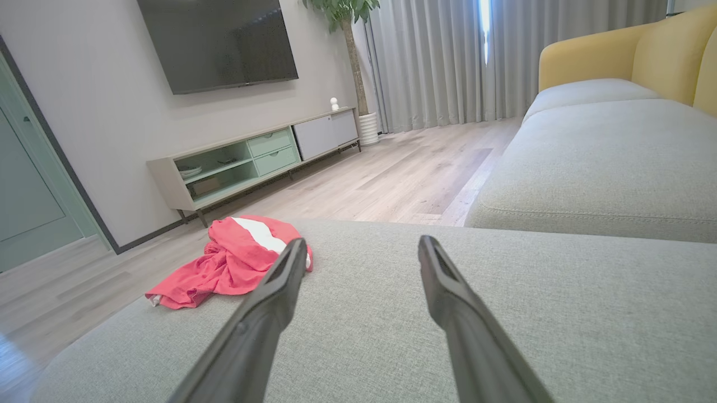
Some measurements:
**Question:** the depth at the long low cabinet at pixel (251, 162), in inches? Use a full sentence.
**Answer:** From the lens, the long low cabinet at pixel (251, 162) is about 83.3 inches away.

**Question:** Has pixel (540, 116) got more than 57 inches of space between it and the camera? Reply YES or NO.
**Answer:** NO

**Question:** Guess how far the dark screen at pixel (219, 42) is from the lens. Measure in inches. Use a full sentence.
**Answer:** The dark screen at pixel (219, 42) lies at roughly 80.2 inches from the camera.

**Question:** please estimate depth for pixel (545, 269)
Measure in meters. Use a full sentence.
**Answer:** Measured from the camera, pixel (545, 269) is 0.281 meters away.

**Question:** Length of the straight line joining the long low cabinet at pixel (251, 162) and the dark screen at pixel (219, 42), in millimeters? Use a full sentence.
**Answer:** The long low cabinet at pixel (251, 162) and the dark screen at pixel (219, 42) sit about 922 millimeters from each other.

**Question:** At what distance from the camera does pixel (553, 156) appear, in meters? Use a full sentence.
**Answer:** Pixel (553, 156) has a depth from the camera of 0.631 meters.

